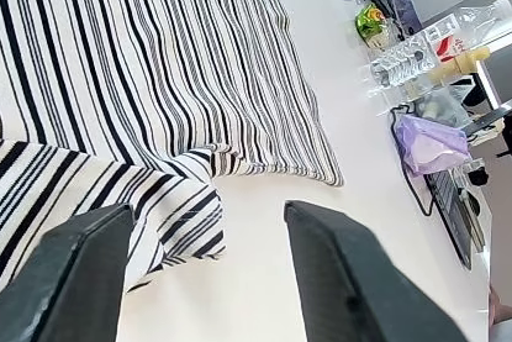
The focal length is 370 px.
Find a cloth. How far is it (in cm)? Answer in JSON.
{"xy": [58, 43], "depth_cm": 16.6}
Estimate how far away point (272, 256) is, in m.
0.240
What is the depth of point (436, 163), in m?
0.655
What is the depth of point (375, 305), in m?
0.059
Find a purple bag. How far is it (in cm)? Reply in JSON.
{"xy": [433, 147], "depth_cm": 64.0}
